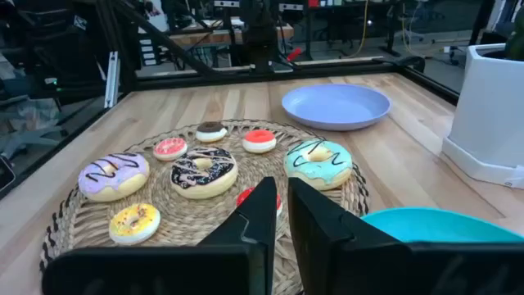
Could you estimate how far the lavender plate is from the camera, in cm? Roughly is fine.

53

Does the chocolate-iced donut at column 205, row 172 fit in 5.2 centimeters of space side to side?

No.

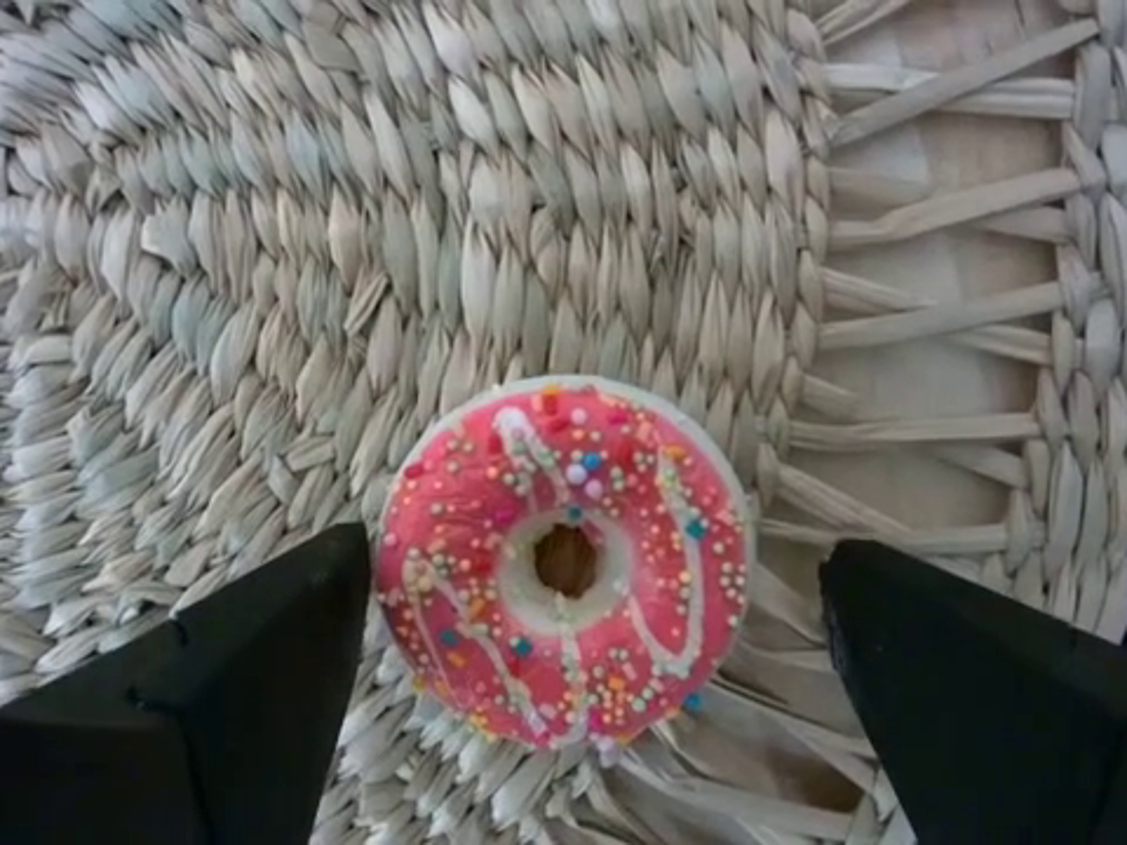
Could you estimate how far the pink-iced toy donut is from the camera, in cm? Roughly is fine.

10

Does the pink-iced toy donut fit in 9 centimeters of space side to side?

Yes.

